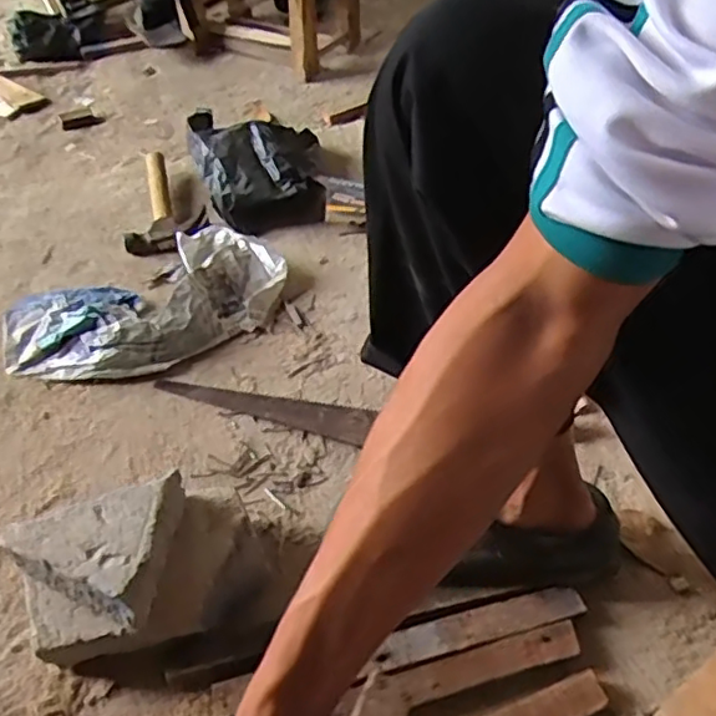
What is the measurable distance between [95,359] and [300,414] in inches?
10.41

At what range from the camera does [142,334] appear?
34.62 inches

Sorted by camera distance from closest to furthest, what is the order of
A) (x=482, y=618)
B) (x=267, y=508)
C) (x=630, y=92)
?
(x=630, y=92) → (x=482, y=618) → (x=267, y=508)

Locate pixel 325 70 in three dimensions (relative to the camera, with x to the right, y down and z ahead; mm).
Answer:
(-69, -612, 1497)

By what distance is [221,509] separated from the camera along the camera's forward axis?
0.680 meters

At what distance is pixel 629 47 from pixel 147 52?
1.443 m

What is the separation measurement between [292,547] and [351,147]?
757 mm

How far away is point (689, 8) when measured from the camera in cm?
25.2

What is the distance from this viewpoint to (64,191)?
115.5cm

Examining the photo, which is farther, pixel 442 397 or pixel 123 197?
pixel 123 197

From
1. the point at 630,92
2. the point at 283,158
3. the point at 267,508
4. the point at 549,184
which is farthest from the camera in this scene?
the point at 283,158

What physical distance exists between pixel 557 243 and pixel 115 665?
1.874 ft

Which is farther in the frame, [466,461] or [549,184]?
[466,461]

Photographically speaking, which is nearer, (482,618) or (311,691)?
(311,691)

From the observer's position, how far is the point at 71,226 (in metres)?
1.070

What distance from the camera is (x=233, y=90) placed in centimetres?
145.1

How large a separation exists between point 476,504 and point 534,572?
344mm

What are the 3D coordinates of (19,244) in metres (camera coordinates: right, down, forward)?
(-0.504, -0.169, 1.060)

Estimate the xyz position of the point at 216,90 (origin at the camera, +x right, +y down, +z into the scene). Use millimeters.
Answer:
(-289, -546, 1438)

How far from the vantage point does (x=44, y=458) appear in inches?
31.75

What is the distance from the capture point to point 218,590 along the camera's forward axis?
0.644m

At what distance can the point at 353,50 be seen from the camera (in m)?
1.625

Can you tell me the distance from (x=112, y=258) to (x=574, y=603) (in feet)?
2.538
